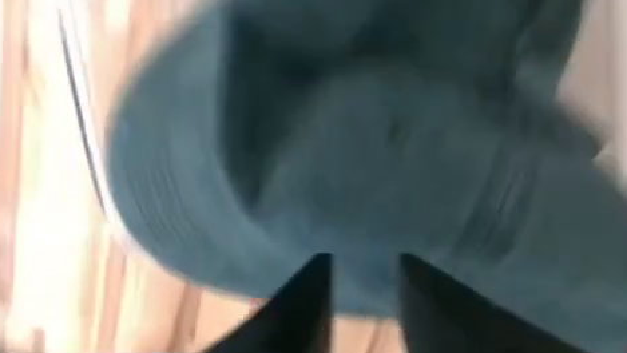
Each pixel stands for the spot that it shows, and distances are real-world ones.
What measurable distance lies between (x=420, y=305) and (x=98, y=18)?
0.334m

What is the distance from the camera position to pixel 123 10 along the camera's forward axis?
0.320m

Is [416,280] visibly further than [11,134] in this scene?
No

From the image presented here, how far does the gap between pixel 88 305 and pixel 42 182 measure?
0.111 metres

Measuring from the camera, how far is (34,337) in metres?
0.396

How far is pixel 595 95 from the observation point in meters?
0.243

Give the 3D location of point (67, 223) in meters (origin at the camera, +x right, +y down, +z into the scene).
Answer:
(-0.205, 0.040, 0.365)

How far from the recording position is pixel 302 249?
0.372 feet

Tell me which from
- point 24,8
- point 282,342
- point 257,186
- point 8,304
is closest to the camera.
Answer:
point 282,342

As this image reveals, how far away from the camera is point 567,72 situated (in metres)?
0.244

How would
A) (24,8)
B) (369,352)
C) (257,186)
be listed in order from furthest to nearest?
(24,8) > (369,352) > (257,186)

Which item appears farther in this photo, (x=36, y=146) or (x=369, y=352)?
(x=36, y=146)

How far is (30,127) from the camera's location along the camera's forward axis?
1.181 feet

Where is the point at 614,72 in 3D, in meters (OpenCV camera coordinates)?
(0.169, -0.058, 0.238)

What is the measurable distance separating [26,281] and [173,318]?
0.492 ft

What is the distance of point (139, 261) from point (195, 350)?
8.6 cm

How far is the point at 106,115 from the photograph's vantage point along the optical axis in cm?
33.8

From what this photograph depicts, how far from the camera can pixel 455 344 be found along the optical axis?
0.219ft

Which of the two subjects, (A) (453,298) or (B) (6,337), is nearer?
(A) (453,298)

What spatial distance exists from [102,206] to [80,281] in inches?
2.93

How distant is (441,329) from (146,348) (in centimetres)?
35.4

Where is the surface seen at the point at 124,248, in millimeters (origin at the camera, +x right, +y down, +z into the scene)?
(-152, 58, 351)

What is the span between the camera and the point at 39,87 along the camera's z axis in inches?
13.83
